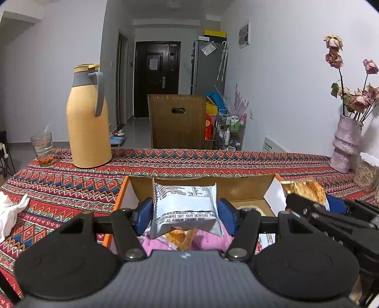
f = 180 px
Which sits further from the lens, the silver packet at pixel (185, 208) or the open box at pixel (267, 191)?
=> It's the open box.
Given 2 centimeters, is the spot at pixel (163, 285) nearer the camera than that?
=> No
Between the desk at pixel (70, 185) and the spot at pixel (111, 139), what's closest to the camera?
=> The desk at pixel (70, 185), I think.
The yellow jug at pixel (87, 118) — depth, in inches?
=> It's 16.9 inches away.
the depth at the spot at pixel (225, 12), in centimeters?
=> The depth is 243.8 centimeters.
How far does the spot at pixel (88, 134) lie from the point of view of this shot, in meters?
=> Close to 0.450 meters.
